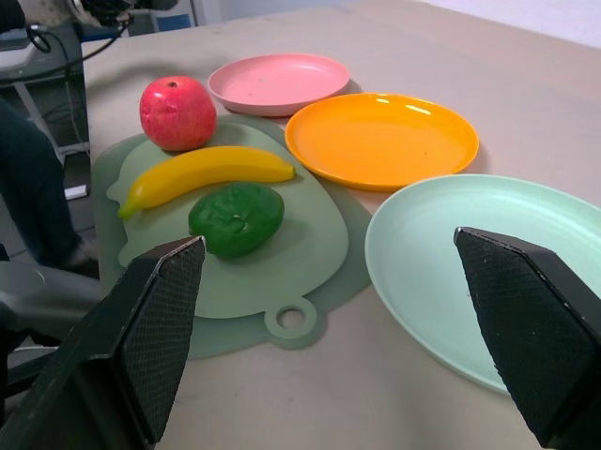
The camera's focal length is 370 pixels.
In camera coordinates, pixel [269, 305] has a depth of 0.242 metres.
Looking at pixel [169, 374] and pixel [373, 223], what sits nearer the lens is pixel [169, 374].
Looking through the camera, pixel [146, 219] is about 0.312 metres away.
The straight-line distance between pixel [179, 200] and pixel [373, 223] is 0.171 metres.
